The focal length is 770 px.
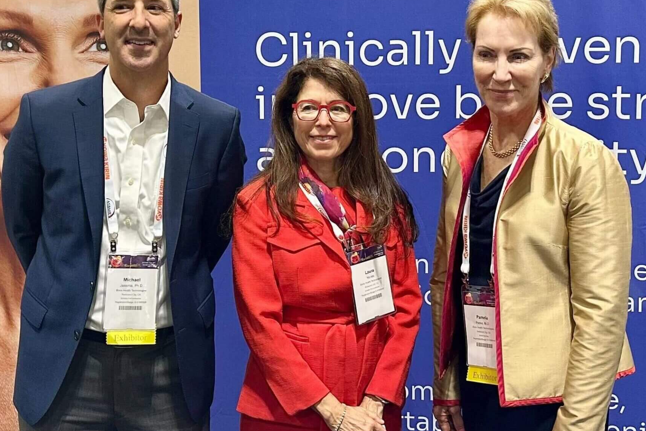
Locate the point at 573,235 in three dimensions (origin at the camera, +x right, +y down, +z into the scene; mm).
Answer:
(548, 44, 1670)

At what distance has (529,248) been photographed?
1681mm

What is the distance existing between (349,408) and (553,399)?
1.54ft

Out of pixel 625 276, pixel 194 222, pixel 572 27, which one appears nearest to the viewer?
pixel 625 276

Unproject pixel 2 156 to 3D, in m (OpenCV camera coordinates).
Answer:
(-1.16, -0.21, 2.88)

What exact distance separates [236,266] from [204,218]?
239mm

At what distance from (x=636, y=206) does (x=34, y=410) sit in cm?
195

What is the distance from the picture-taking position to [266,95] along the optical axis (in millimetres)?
2723

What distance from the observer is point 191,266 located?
6.55ft

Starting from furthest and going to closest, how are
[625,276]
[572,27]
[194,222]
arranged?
[572,27], [194,222], [625,276]

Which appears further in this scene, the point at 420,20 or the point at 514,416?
the point at 420,20

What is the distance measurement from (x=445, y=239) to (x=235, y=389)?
1.24 metres

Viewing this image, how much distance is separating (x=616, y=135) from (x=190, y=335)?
154 cm

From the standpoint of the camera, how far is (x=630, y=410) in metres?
2.63

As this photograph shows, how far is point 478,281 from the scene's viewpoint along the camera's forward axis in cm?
177

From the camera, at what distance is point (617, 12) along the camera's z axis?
8.20ft

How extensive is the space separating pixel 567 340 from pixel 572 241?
0.23 meters

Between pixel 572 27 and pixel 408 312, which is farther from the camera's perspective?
pixel 572 27

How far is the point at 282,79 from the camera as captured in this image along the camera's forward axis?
217 cm

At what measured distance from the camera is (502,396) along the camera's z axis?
1703 millimetres

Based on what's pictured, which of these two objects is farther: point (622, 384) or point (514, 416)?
point (622, 384)

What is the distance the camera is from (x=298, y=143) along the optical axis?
1.92 m

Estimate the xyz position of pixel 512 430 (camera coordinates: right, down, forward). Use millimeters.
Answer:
(434, 493, 1747)
